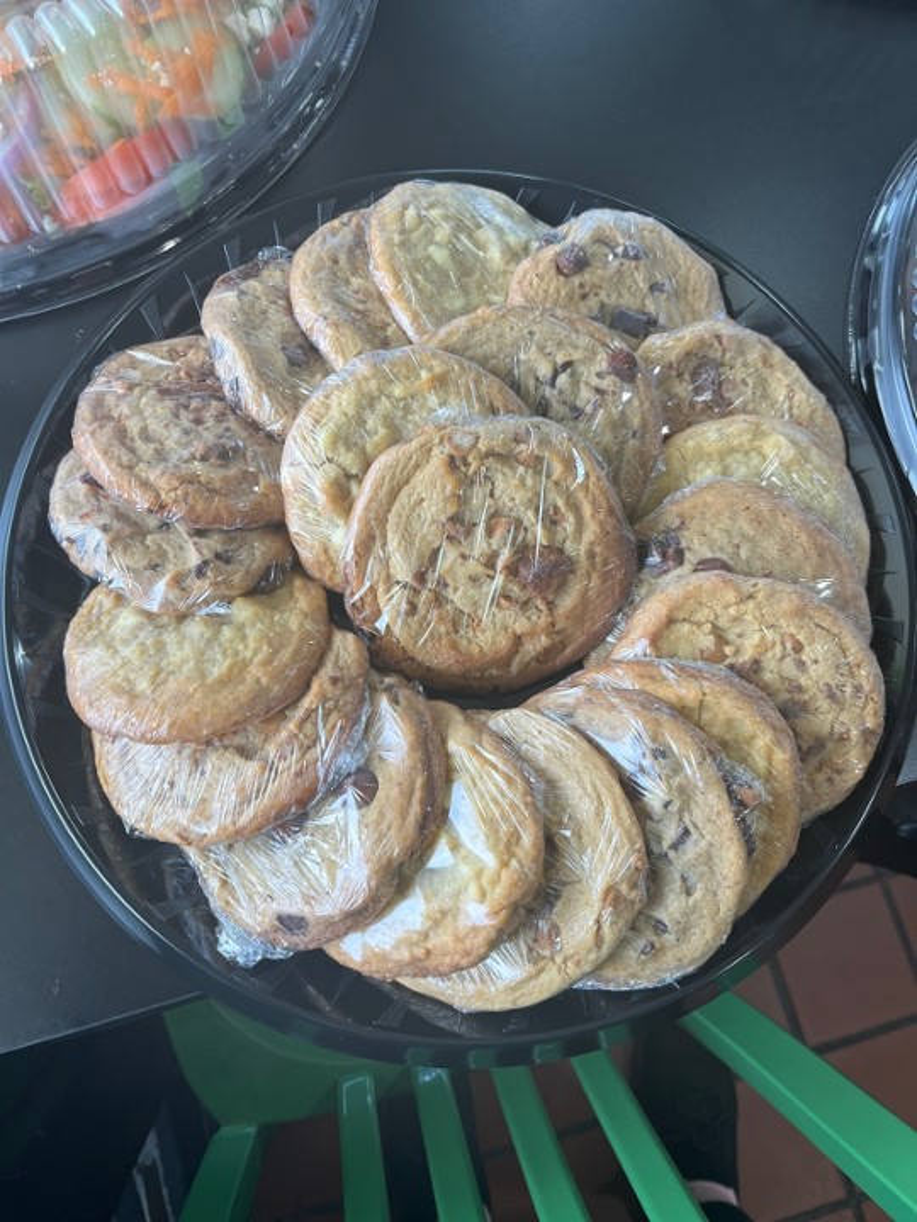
3D distance between the green slat at (539, 1148) and the cookie stack at (464, 581) = 27cm
far object the green slat at (539, 1148) vs the cookie stack = the green slat
the cookie stack width = 29cm
